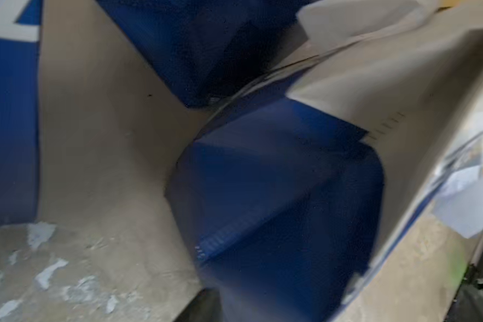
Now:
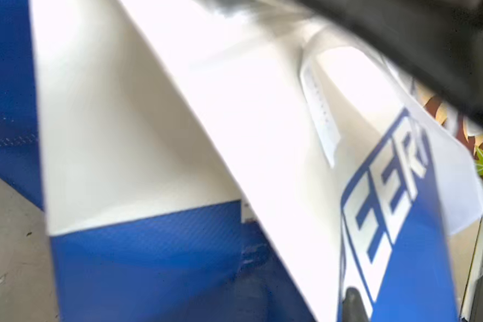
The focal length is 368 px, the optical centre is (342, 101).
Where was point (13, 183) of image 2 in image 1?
[135, 43]
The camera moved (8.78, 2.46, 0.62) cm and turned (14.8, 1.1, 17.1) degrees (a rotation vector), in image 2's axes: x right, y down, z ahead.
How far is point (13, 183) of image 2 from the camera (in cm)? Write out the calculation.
Match in image 1: (135, 43)
Lens distortion: small, but non-square pixels can throw off triangulation
Depth by eye ≈ 28.7 cm
